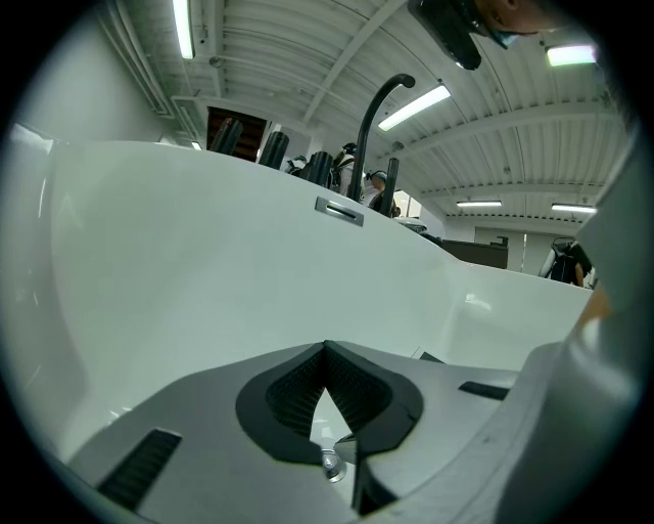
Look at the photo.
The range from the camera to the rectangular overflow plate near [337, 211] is 11 in.
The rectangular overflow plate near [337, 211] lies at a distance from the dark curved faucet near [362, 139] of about 9 in.
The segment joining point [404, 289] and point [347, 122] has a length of 125 in.
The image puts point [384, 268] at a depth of 13 in.
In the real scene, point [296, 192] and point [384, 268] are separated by 9 in, point to point.
